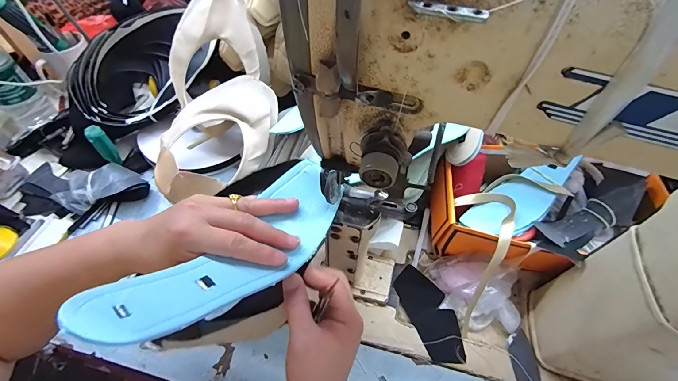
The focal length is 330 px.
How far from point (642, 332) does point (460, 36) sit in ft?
1.000

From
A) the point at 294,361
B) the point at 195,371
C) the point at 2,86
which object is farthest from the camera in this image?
the point at 2,86

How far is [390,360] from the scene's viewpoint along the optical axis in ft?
1.317

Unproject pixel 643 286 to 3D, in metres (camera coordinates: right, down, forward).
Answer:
(0.253, 0.080, 0.271)

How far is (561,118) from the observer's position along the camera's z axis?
15.2 cm

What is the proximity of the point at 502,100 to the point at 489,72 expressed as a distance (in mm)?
15

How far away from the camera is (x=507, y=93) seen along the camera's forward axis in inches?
5.86

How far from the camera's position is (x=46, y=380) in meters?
0.991

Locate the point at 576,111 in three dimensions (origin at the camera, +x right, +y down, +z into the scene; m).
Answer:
(0.107, -0.036, 0.147)

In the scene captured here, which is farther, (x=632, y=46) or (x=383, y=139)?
(x=383, y=139)

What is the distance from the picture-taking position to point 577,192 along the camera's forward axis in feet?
1.521

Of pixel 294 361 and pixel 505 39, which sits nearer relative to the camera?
pixel 505 39

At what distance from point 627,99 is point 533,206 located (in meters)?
0.346

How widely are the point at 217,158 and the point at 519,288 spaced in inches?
20.08

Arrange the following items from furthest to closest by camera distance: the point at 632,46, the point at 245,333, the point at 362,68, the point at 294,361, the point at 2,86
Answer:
the point at 2,86 > the point at 245,333 > the point at 294,361 > the point at 362,68 > the point at 632,46

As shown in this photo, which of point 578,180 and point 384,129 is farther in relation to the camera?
point 578,180

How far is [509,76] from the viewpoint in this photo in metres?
0.143

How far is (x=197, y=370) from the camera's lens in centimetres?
38.9

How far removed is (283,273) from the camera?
10.31 inches

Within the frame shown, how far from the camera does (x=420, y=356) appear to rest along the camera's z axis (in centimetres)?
40.4

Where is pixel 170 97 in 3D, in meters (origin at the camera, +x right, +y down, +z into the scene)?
(-0.295, -0.162, 0.570)

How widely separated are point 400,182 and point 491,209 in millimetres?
224

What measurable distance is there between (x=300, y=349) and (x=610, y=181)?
0.468 metres
